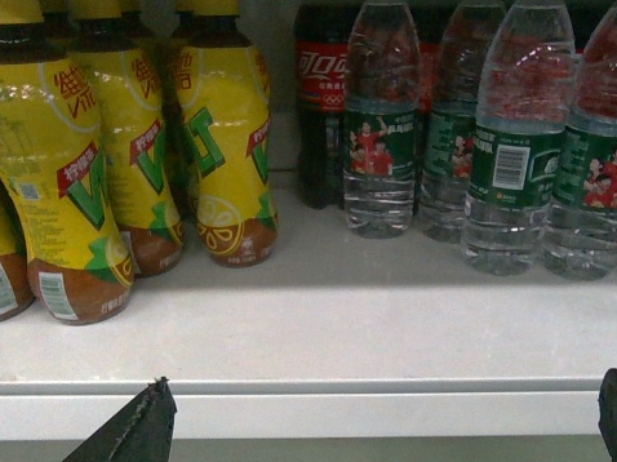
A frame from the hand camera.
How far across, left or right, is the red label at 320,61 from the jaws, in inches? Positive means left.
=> +0.8
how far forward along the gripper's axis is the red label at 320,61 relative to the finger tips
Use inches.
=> 16.5
